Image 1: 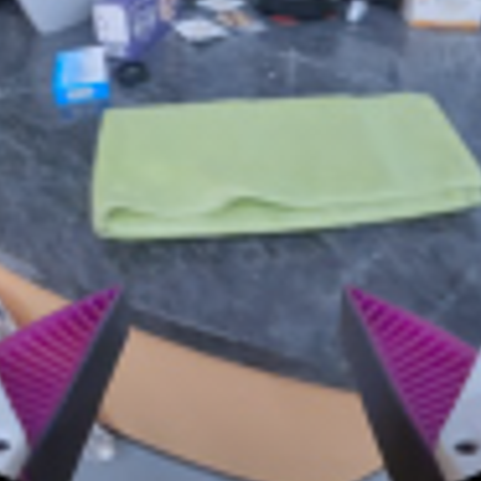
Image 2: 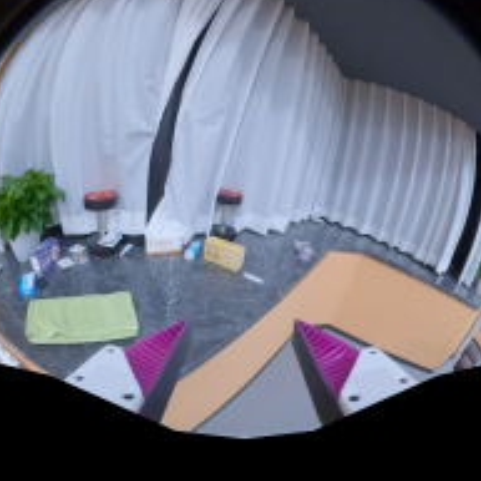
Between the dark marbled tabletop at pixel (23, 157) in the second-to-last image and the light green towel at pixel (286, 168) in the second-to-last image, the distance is 30.2 centimeters.
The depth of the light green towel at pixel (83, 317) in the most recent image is 48.0 centimeters.
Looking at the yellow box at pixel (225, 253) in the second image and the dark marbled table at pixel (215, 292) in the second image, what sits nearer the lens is the dark marbled table.
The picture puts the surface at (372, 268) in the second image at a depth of 156.1 centimeters.
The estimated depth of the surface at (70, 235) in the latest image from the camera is 89.6 centimeters.
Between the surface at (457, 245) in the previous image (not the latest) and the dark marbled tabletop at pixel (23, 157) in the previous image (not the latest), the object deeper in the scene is the dark marbled tabletop at pixel (23, 157) in the previous image (not the latest).
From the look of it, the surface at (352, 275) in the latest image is 168.2 centimeters from the camera.
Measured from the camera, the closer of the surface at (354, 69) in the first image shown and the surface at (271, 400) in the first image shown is the surface at (271, 400) in the first image shown.
